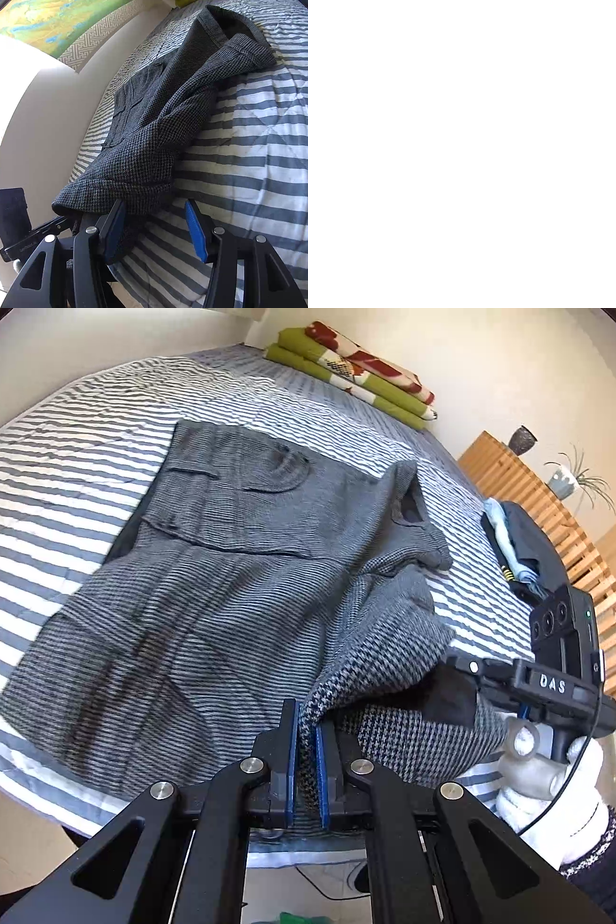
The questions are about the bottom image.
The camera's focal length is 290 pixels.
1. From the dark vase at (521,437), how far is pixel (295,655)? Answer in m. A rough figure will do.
1.77 metres.
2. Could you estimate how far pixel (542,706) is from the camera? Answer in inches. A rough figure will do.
6 inches.
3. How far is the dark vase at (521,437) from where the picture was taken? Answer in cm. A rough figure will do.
106 centimetres.
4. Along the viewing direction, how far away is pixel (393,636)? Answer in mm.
130 millimetres.
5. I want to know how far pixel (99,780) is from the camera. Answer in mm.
119 millimetres.
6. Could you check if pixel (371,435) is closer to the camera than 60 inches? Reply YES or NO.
YES.
